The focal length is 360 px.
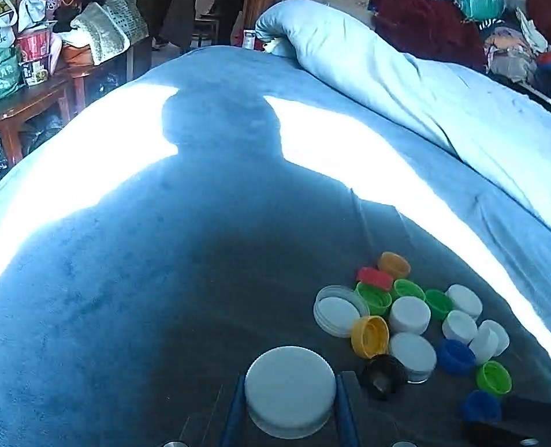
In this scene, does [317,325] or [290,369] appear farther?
[317,325]

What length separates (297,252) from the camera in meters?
0.307

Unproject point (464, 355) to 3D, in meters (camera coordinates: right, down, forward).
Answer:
(0.143, 0.094, 0.226)

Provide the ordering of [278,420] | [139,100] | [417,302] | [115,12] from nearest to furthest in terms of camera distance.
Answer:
1. [278,420]
2. [417,302]
3. [139,100]
4. [115,12]

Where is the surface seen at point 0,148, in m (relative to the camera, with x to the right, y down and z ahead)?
(-0.861, -0.290, 0.863)

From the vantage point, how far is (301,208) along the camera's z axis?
1.214 feet

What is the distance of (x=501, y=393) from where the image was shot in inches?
7.86

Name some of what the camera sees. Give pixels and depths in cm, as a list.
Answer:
- large white cap [291,392]: 10.6 cm
- cluttered side table [14,95]: 95.7 cm
- rumpled duvet [458,95]: 91.8 cm
- blue blanket [83,308]: 21.6 cm

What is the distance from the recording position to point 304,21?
95.3cm

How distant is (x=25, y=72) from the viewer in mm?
999

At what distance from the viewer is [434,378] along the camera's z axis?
0.704 feet

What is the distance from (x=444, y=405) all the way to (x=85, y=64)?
1.589m

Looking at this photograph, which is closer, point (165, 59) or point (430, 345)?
point (430, 345)

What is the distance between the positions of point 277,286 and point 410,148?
19.03 inches

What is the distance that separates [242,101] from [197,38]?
3.276 metres

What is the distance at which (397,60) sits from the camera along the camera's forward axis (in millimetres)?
849

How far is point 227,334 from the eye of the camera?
0.222 metres

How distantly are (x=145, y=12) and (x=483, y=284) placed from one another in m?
2.113
